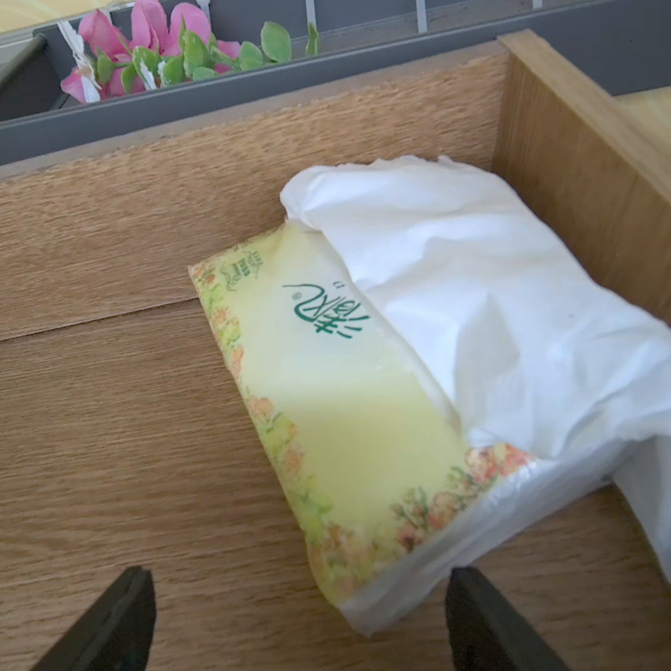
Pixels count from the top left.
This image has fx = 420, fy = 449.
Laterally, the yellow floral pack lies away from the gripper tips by 0.3 inches right.
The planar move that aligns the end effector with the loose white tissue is 1.8 inches right and 1.8 inches up.
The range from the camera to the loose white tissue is 4.0 inches.
